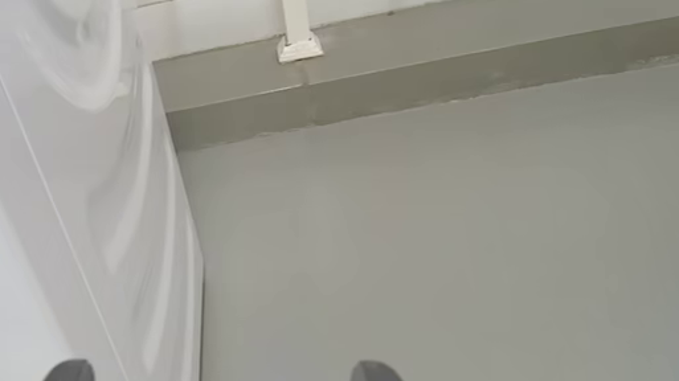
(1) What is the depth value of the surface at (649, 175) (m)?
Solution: 0.786 m.
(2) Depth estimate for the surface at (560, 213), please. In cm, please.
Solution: 74.9 cm.
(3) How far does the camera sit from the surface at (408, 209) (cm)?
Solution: 78.9 cm.
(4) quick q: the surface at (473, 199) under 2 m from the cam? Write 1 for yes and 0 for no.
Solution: 1
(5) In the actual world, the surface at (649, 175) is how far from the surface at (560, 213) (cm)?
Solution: 11.3 cm.
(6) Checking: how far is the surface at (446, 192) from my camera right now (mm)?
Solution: 805 mm.
